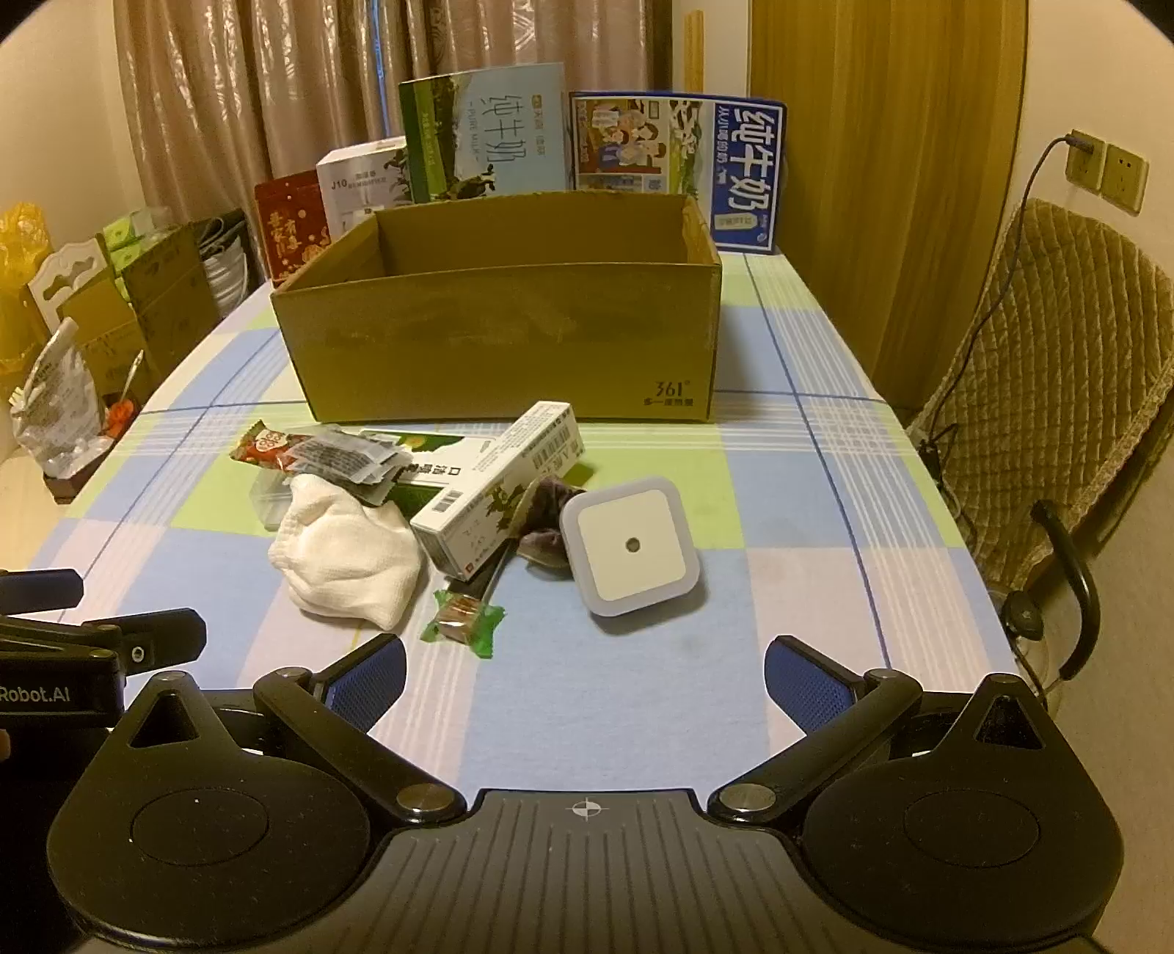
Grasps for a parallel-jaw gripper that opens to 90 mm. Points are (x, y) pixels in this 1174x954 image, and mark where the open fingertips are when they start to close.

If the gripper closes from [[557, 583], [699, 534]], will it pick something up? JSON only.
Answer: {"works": true}

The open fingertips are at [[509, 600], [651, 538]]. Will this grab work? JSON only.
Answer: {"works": false, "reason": "finger_hits_object"}

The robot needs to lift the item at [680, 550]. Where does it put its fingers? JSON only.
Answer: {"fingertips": [[550, 567], [703, 541]]}

